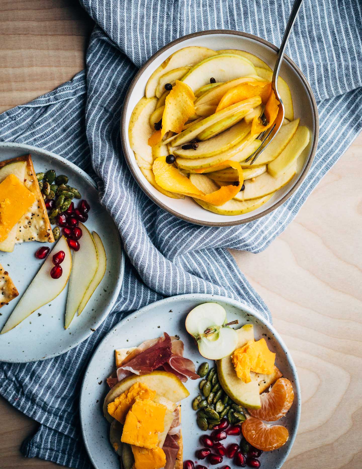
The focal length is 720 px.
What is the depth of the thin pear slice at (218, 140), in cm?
66.3
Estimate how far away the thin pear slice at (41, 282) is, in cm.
71.5
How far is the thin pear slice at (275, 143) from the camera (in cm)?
67.9
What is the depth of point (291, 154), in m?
0.676
